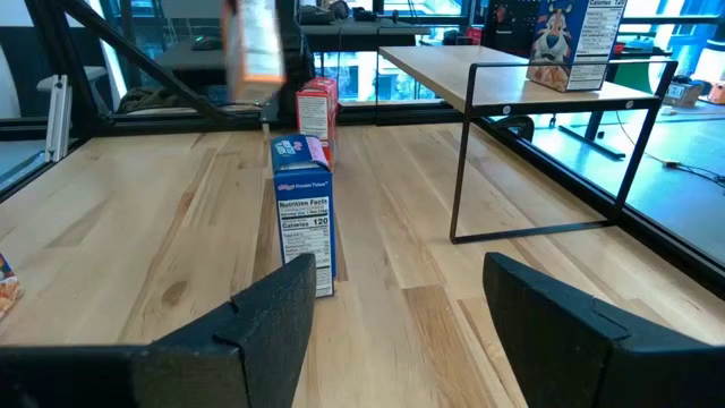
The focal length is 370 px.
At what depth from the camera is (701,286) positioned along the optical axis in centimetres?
33.9

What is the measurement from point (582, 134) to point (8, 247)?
380.6 cm

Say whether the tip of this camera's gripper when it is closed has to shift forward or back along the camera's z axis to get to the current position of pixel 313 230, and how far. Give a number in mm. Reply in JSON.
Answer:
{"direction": "forward", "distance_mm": 171}

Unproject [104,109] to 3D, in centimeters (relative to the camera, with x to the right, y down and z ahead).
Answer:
(-48.6, -17.3, 66.7)

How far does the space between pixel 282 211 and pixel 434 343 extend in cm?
15.1

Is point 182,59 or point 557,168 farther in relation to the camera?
point 182,59

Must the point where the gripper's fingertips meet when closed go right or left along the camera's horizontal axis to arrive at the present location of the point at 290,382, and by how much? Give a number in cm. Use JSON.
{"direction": "left", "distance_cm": 2.9}

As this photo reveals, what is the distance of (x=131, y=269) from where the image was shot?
348mm

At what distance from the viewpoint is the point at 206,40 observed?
1.185 meters

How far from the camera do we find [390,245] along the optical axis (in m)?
0.389

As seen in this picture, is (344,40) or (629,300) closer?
(629,300)

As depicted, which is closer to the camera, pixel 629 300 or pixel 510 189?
pixel 629 300

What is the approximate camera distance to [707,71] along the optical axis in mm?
4261

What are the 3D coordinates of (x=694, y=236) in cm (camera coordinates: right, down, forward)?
(172.0, 17.2, 193.0)

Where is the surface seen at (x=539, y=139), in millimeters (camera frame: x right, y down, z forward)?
(1502, -565, 3248)

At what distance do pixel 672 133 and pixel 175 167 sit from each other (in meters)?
4.236

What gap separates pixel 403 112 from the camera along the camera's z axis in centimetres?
76.2

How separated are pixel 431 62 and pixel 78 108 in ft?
1.966

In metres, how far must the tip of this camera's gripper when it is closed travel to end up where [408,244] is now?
0.285

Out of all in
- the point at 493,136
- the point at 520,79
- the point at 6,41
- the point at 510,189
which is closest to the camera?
the point at 520,79

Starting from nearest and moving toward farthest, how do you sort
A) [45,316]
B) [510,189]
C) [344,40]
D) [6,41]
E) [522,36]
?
[45,316]
[510,189]
[344,40]
[522,36]
[6,41]

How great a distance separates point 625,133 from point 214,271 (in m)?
3.984

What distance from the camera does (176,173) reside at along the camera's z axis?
532 mm

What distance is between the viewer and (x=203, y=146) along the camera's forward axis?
0.627 metres

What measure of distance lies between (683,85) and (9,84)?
6367 mm

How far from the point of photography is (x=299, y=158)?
0.868 ft

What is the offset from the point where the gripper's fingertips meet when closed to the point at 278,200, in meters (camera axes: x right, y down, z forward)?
(-0.076, -0.021, 0.154)
